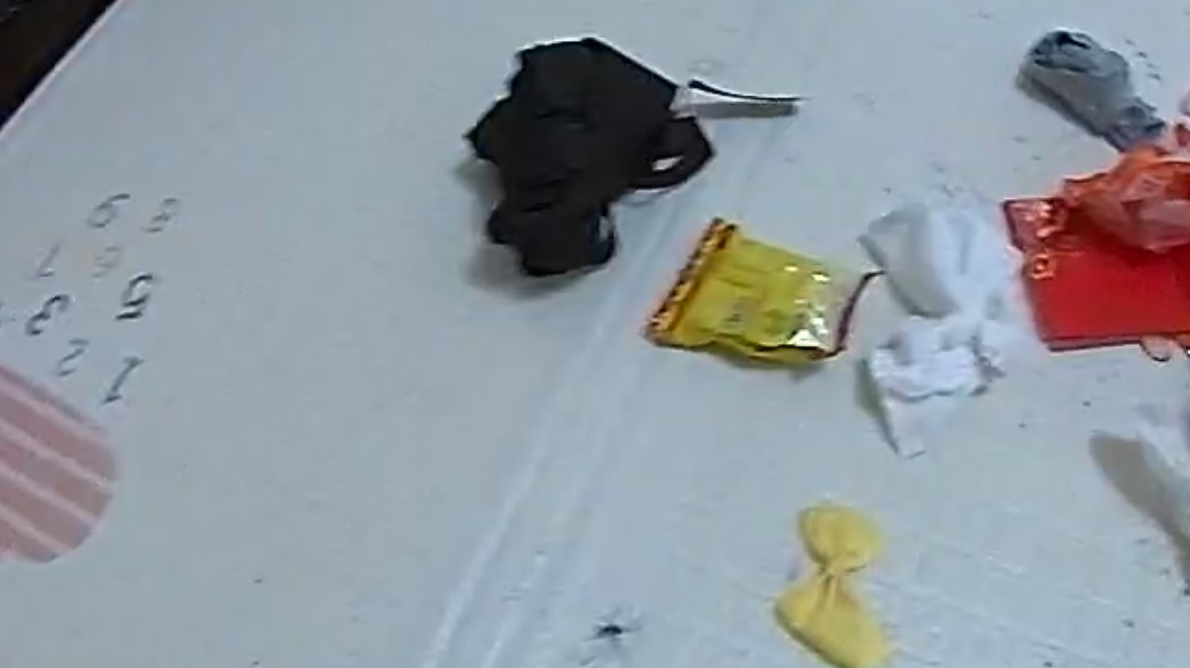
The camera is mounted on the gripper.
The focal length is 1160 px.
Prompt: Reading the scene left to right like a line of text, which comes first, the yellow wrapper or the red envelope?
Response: the yellow wrapper

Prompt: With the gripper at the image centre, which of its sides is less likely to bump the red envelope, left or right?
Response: left

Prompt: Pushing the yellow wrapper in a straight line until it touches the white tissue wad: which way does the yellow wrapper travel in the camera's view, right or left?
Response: right

